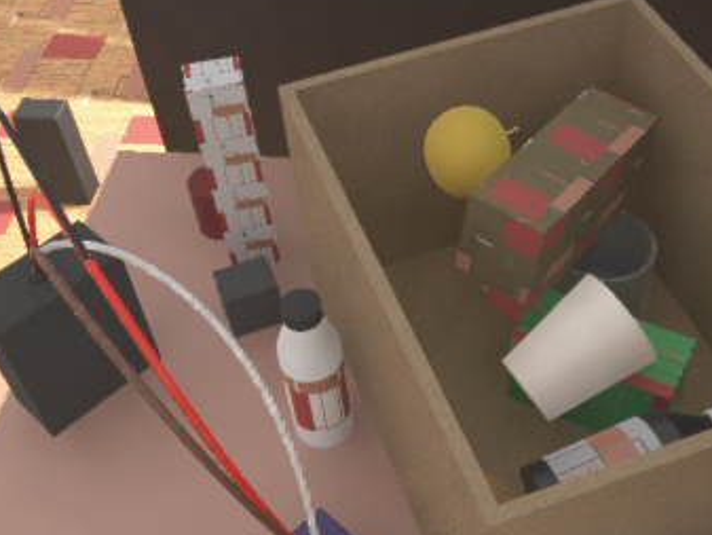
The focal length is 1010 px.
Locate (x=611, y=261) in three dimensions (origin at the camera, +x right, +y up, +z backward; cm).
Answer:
(22.8, 0.6, -89.7)

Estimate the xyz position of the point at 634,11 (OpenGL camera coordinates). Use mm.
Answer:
(222, 202, -816)

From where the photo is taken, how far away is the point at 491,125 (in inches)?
29.36

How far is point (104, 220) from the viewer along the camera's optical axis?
40.18 inches

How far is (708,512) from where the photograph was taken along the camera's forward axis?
597 millimetres

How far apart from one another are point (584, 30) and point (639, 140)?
0.108 m

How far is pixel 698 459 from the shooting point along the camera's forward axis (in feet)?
1.771

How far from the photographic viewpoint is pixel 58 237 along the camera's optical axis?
81.1cm

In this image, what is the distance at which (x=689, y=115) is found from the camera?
77.6 cm

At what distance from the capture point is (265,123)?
3.936 ft

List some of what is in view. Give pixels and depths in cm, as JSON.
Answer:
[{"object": "box", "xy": [231, 157], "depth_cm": 86.4}, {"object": "cup", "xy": [579, 349], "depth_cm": 70.0}, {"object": "block", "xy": [250, 297], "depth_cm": 87.2}]

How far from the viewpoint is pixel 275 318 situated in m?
0.902
